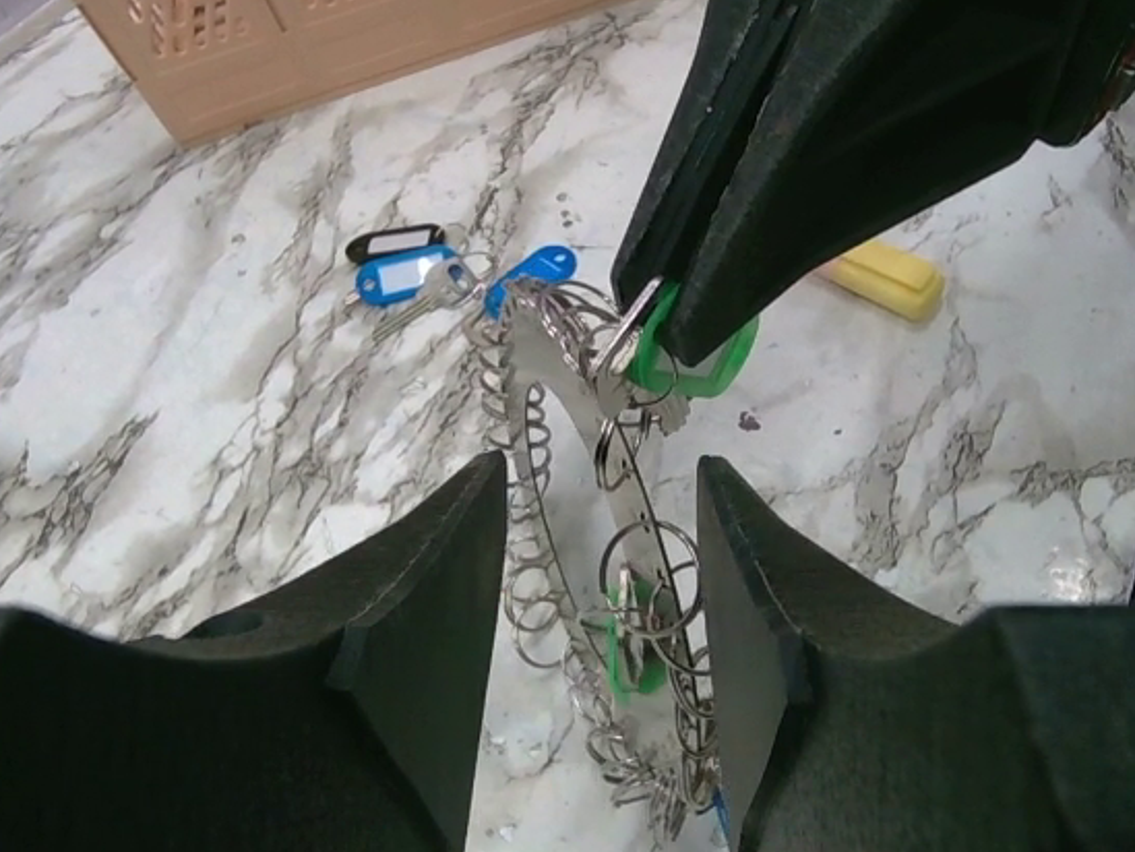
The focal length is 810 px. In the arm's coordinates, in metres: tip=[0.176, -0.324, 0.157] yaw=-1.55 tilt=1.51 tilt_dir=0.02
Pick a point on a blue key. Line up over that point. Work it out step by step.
Blue key: at (559, 259)
Going straight down, the gripper lands at: (669, 689)
Offset right in the image ~ -0.044 m
Offset up in the image ~ 0.188 m
Image right, in the arm's axes = (cos(yaw), sin(yaw)) = (cos(-1.55), sin(-1.55)) = (0.021, -1.000)
Image up, in the arm's axes = (-sin(yaw), cos(yaw)) = (1.000, 0.021)
Move = offset right * image right + offset up * image up = -0.044 * (0.021, -1.000) + 0.188 * (1.000, 0.021) = (0.187, 0.048) m
Target = tip + move = (0.176, -0.324) + (0.187, 0.048) = (0.363, -0.276) m
Distance to move = sqrt(0.187**2 + 0.048**2) = 0.193 m
Lined up already (within 0.02 m)? 0.193 >= 0.02, so no
